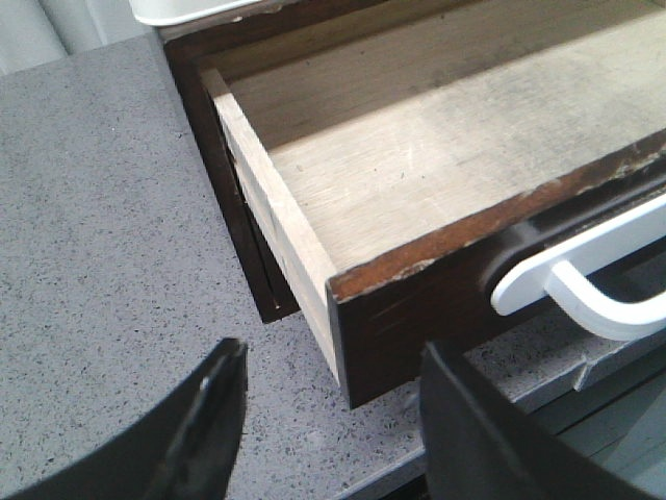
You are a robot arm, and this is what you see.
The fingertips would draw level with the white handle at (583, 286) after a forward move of 5.1 cm.
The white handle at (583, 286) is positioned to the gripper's right.
